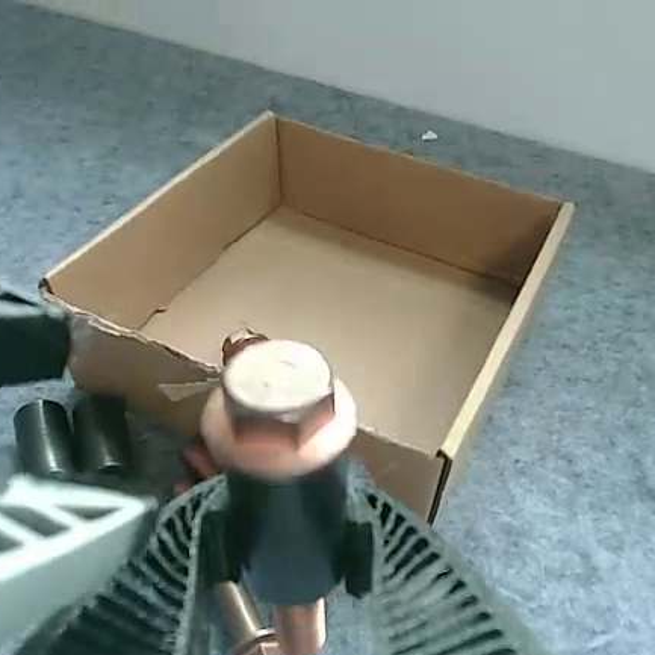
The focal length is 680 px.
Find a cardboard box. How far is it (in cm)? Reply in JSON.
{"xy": [384, 257], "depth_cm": 33.7}
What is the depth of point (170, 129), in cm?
42.4
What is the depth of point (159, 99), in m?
0.453
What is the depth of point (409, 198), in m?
0.322
